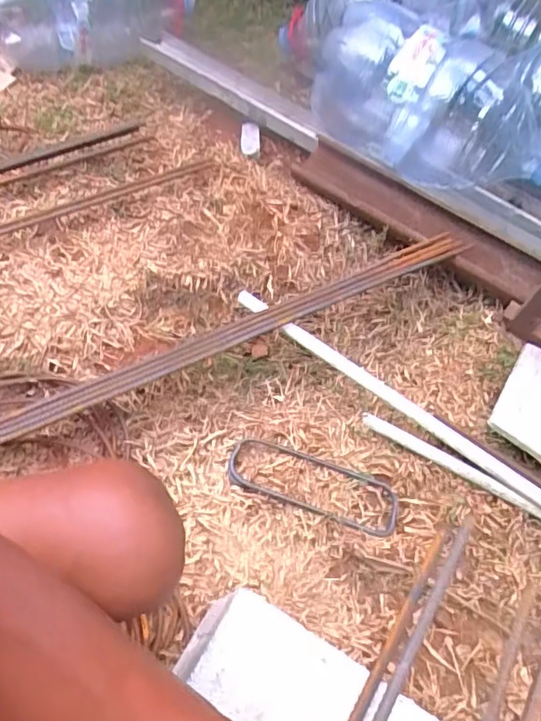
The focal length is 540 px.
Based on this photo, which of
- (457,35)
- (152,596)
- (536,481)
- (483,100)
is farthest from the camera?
(457,35)

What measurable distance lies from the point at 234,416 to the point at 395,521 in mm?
301

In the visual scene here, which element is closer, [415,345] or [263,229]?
[415,345]

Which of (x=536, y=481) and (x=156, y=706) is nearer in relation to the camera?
(x=156, y=706)

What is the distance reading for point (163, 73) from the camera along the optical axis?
1561 mm

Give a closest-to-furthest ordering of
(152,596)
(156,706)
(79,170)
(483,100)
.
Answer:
(156,706) → (152,596) → (483,100) → (79,170)

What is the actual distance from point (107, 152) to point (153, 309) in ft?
1.592

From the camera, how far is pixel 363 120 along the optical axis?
111.1cm

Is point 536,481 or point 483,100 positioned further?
point 483,100

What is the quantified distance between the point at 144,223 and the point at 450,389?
0.674 meters

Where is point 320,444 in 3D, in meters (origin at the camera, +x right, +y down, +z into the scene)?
(0.077, 0.131, 0.835)

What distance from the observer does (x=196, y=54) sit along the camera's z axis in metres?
1.394

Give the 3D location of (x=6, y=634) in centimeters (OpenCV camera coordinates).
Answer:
(-12.7, 13.2, 25.9)

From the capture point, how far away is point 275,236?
1.092 metres

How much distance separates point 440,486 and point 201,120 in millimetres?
1007

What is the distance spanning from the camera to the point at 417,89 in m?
0.946

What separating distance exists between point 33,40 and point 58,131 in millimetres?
553

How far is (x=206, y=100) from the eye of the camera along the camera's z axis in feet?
4.603

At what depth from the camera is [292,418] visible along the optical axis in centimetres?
88.1

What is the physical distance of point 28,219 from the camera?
107.8 cm

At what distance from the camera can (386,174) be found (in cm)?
110.0

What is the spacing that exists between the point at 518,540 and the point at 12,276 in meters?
0.940

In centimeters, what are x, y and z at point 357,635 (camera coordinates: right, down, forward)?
(11.2, 35.3, 69.1)
